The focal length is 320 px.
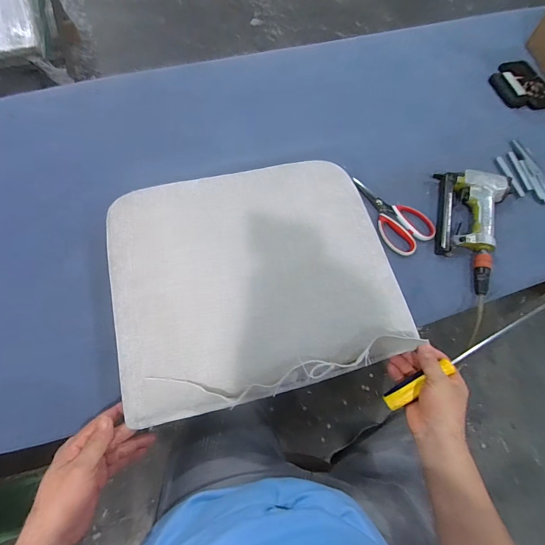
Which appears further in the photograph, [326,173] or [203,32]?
[203,32]

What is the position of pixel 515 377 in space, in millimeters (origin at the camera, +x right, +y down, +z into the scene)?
(891, 387, 1165)

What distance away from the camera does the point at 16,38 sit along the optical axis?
3.022 ft

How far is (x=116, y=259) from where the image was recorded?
0.492 meters

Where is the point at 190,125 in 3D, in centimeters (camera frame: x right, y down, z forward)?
(-17.3, -30.9, 66.8)

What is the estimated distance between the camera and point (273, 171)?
22.75 inches

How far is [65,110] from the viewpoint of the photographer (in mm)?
627

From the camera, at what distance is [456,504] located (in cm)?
37.5

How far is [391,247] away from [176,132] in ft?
1.611

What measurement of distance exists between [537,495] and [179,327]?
134.2 centimetres

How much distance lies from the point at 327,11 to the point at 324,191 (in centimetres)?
217.2

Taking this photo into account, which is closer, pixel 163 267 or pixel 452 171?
pixel 163 267

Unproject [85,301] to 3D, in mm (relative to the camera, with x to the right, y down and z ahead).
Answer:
(-310, 48, 527)

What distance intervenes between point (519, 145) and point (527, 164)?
0.181 ft

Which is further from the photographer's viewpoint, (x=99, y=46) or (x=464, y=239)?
(x=99, y=46)

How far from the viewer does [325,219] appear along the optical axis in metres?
0.530

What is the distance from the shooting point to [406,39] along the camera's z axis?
87.8 cm

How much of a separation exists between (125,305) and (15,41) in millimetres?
1010

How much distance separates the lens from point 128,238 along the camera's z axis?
496 mm

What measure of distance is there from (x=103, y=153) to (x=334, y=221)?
46.5cm

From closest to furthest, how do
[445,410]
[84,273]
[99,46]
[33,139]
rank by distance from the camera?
1. [445,410]
2. [84,273]
3. [33,139]
4. [99,46]

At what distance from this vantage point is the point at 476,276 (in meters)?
0.564

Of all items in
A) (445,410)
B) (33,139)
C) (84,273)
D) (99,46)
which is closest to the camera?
(445,410)
